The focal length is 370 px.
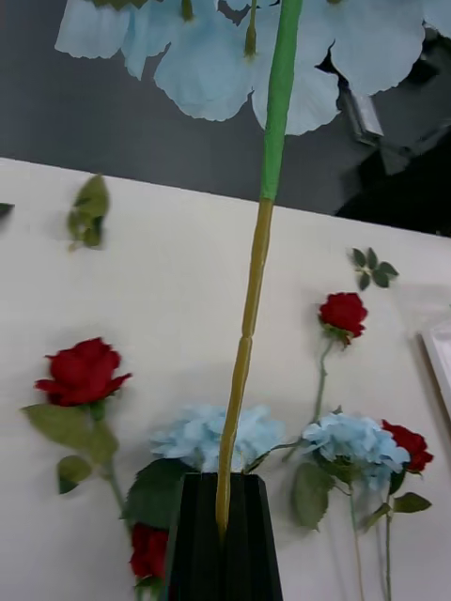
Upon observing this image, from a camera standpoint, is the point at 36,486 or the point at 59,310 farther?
the point at 59,310

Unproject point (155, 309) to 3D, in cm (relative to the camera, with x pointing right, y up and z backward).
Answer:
(-9.2, -1.2, -49.9)

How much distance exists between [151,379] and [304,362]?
0.863 ft

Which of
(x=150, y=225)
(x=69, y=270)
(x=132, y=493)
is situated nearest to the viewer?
(x=132, y=493)

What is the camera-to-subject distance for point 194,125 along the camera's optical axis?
1.733 m

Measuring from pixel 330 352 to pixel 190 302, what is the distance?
273mm

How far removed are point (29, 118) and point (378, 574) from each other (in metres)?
1.607

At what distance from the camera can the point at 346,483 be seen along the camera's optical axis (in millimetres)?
535

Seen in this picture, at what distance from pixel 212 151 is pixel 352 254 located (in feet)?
3.901

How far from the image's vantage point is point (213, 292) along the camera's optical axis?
0.558 metres

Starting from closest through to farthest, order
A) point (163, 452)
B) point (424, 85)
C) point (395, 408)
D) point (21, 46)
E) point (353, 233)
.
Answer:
point (163, 452) < point (395, 408) < point (353, 233) < point (21, 46) < point (424, 85)

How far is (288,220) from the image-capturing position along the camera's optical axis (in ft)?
2.304

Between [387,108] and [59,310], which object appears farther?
[387,108]

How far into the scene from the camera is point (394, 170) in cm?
225.3

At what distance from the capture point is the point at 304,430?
1.748 feet

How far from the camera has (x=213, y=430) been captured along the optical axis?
39.6 cm

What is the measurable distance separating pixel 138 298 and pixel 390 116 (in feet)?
10.323

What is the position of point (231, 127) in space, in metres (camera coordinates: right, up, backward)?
(0.042, 0.884, -1.865)

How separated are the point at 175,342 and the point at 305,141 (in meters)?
2.030

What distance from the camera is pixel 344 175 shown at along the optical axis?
227.0 centimetres

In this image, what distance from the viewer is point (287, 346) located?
597 millimetres

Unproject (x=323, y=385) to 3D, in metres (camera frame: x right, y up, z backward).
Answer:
(0.166, -0.140, -0.608)

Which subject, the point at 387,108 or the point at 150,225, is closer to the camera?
the point at 150,225
